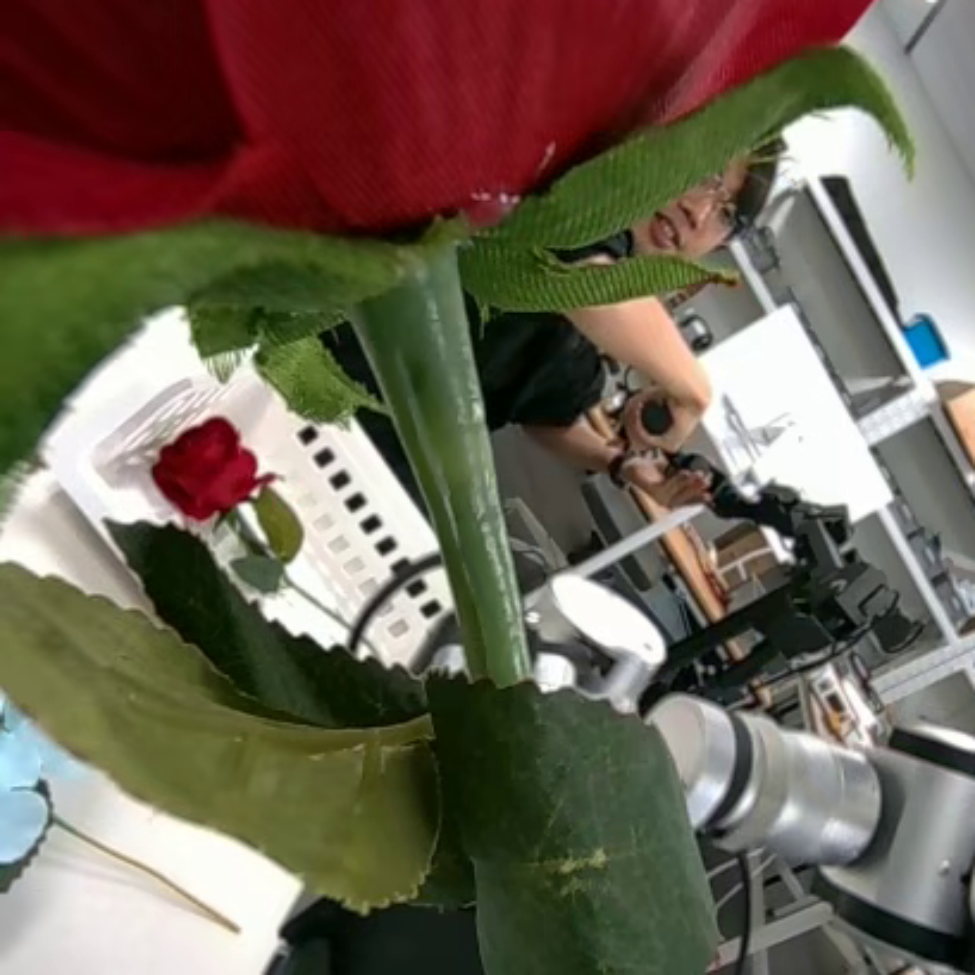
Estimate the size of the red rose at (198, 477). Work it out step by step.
Real span ≈ 7.0 cm
Edges: (167, 500), (241, 447)
Span in the image = sqrt((241 - 167)^2 + (500 - 447)^2) = 91 px
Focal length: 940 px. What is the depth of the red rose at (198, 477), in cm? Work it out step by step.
Distance from the camera = focal length * real span / span in the image = 940 * 7.0 / 91 = 72.3 cm
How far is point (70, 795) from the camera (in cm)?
53.3
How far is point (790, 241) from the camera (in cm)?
477.0
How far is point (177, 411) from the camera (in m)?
0.70
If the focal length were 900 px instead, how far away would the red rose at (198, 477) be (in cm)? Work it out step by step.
Distance from the camera = focal length * real span / span in the image = 900 * 7.0 / 91 = 69.2 cm
